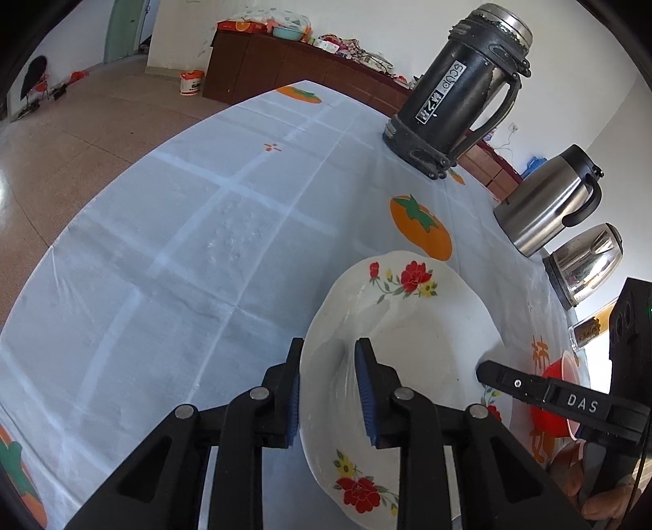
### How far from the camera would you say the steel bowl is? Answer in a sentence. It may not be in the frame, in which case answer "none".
none

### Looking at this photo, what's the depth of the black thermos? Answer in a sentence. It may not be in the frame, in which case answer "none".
The camera depth at the black thermos is 0.236m.

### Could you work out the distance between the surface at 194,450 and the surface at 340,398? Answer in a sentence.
Between the surface at 194,450 and the surface at 340,398, the distance is 0.083m.

